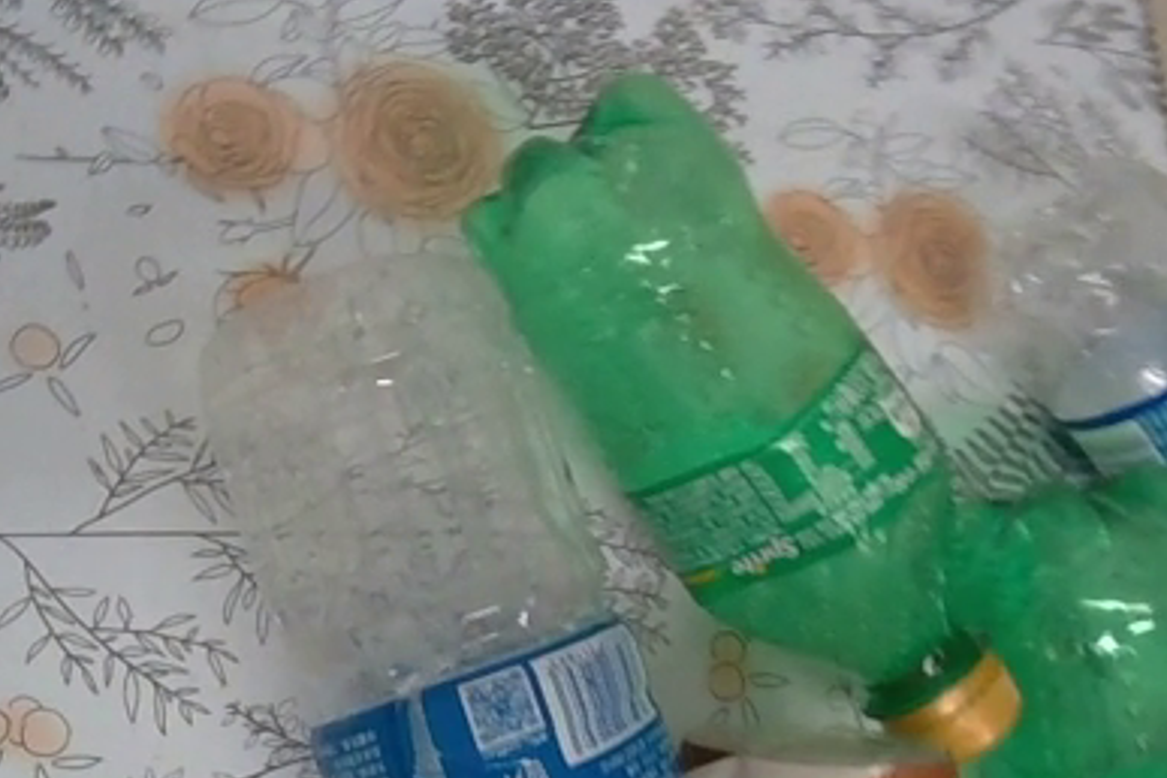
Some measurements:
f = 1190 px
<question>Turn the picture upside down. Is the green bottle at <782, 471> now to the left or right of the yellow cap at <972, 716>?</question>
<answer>right</answer>
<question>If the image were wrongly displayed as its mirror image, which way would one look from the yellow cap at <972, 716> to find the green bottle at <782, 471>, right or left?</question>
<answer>right</answer>
